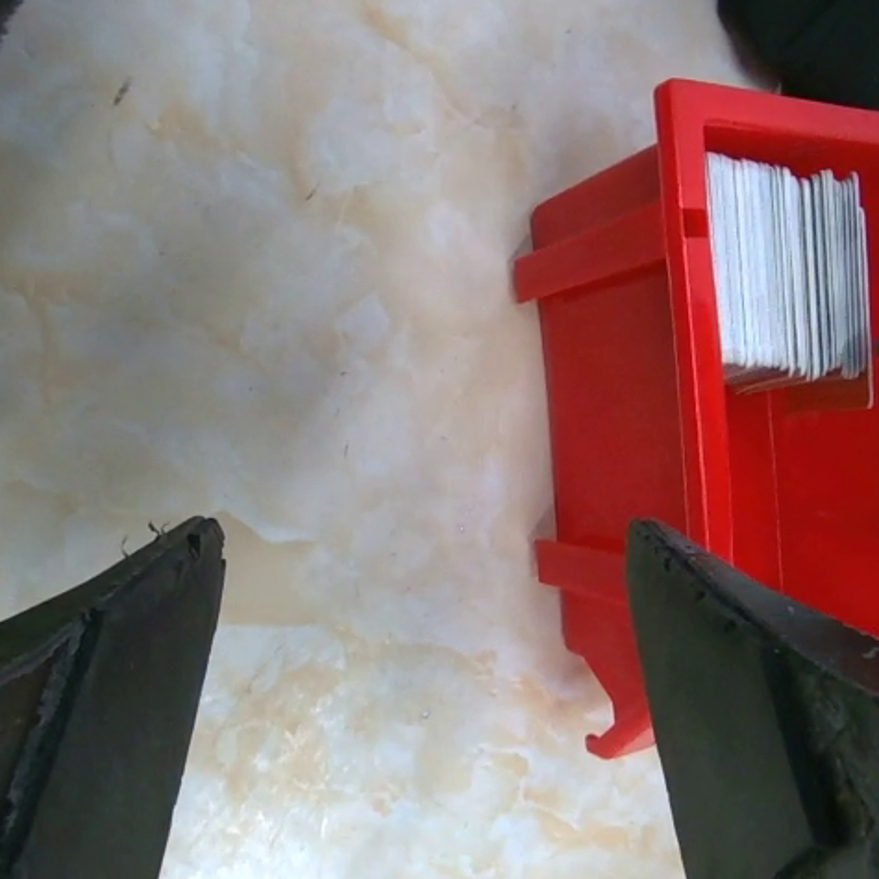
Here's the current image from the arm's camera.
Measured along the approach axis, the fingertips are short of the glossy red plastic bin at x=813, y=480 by 9.0 cm.
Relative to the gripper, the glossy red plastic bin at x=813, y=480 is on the right.
